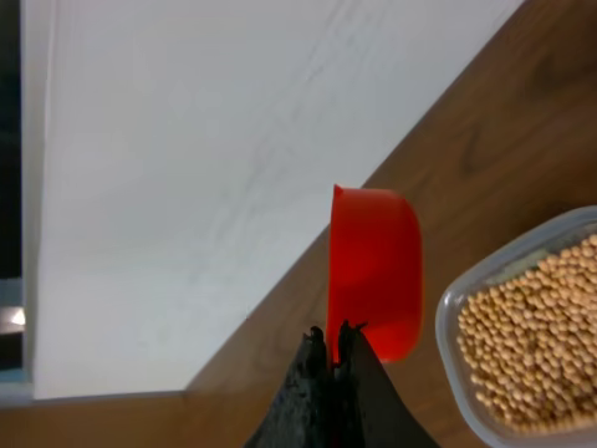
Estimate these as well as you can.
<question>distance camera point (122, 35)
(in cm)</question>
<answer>I'd say 32.6 cm.</answer>
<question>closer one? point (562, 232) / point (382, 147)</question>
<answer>Point (562, 232) is nearer.</answer>
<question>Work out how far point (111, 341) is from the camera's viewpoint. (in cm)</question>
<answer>Somewhere near 80.6 cm.</answer>
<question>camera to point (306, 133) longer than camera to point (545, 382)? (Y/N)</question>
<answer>Y</answer>
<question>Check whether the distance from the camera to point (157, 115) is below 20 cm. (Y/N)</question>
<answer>N</answer>
